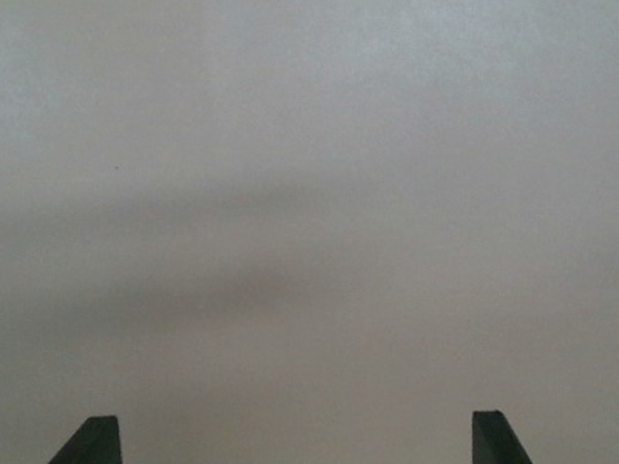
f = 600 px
Prompt: Kindly provide the distance between point (355,333) and point (558,122). I need it in metres.
Response: 0.309

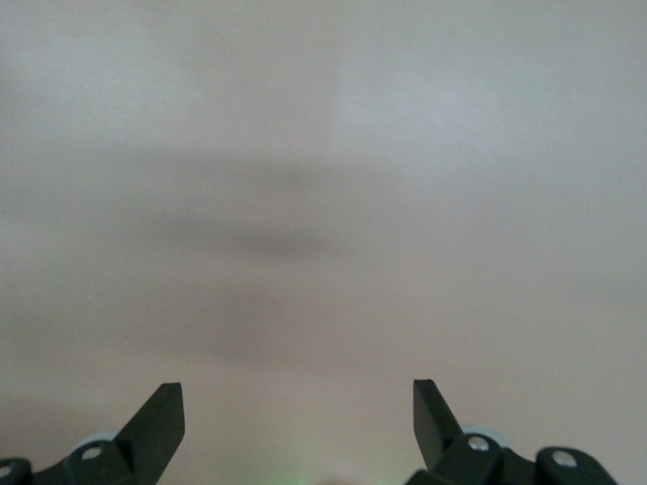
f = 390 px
Prompt: Kindly provide the distance between point (217,107) and point (494,86). I need it in metres.
Response: 0.363

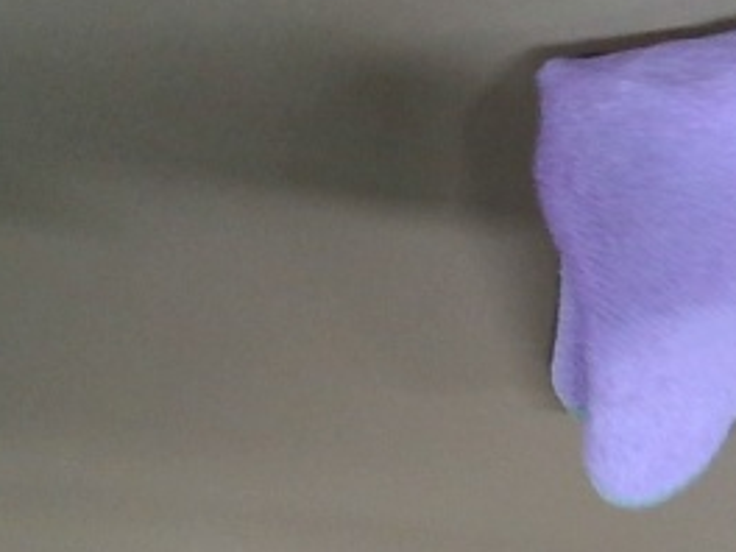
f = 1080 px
Prompt: Kindly provide the distance between point (171,425) and point (96,500). I need it in metres.
Response: 0.040

